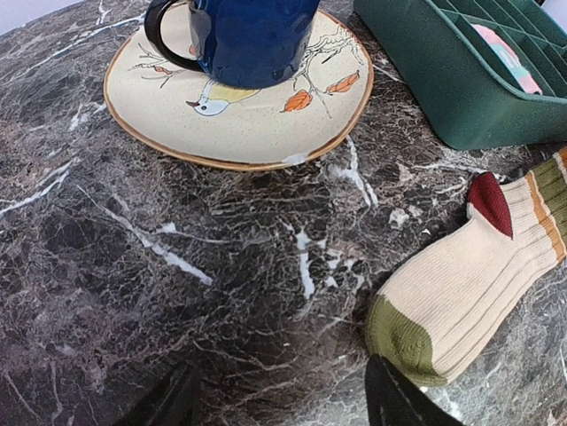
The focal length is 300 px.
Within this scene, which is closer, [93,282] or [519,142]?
[93,282]

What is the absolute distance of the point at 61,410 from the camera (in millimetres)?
122

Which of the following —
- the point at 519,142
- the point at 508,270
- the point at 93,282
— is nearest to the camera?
the point at 93,282

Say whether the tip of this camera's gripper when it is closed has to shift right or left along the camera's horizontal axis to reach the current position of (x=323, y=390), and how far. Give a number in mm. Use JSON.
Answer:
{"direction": "right", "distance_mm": 24}

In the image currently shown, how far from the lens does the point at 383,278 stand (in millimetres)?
172

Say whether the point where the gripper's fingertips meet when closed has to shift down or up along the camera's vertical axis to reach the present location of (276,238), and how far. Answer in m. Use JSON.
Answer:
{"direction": "up", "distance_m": 0.038}

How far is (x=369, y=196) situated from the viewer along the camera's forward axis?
0.193 meters

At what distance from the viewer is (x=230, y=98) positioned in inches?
7.90

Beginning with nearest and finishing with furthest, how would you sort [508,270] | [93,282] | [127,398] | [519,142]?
[127,398], [93,282], [508,270], [519,142]

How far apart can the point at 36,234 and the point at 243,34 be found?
7.30 inches

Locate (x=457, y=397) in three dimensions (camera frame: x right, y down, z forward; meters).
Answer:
(0.114, 0.115, 0.145)

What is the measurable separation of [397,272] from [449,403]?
3.71 inches

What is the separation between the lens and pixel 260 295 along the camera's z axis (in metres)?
0.163

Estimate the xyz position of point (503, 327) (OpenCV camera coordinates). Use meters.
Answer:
(0.161, 0.080, 0.164)

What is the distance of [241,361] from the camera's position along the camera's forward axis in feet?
0.486

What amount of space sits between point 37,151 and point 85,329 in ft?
0.478

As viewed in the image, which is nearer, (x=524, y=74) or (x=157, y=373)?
(x=157, y=373)

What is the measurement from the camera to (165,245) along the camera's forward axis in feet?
0.553

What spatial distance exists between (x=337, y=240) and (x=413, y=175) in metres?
0.079

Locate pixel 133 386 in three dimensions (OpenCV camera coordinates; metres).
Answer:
(-0.078, 0.094, 0.136)

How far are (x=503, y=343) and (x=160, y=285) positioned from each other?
0.230 meters

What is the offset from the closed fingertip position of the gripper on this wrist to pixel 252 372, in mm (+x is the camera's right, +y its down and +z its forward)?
(-15, 32, 56)

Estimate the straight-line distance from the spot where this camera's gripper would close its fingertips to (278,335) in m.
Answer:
0.066

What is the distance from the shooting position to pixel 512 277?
0.178 meters

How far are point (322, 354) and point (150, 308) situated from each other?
98mm

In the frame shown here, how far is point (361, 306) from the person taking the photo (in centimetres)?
16.5

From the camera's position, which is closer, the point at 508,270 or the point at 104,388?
the point at 104,388
